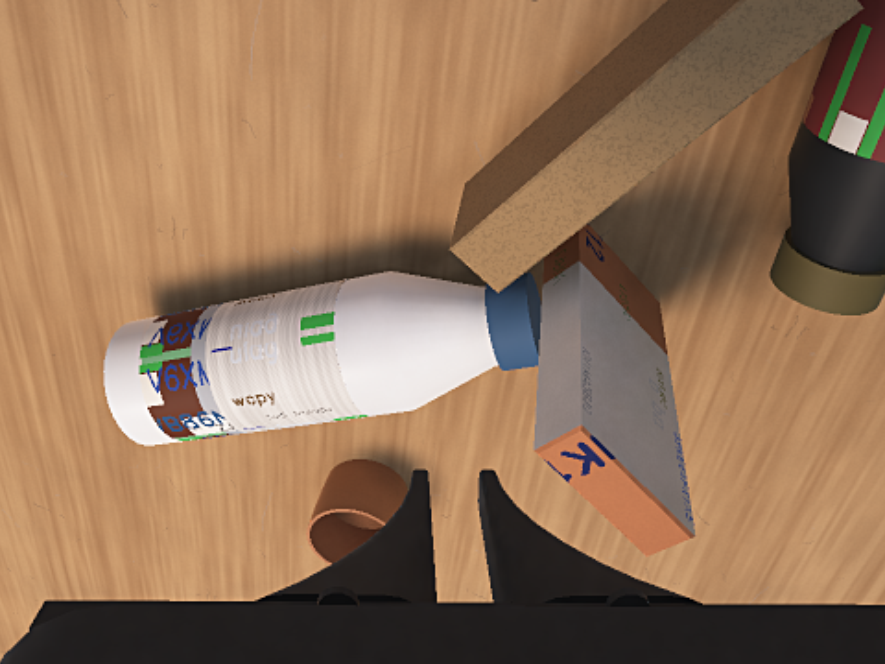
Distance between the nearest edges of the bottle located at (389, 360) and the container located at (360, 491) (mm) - 46 mm
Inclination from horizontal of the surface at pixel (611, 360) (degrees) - 90 degrees
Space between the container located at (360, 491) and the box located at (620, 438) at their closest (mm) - 117 mm
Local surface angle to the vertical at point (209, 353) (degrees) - 41 degrees
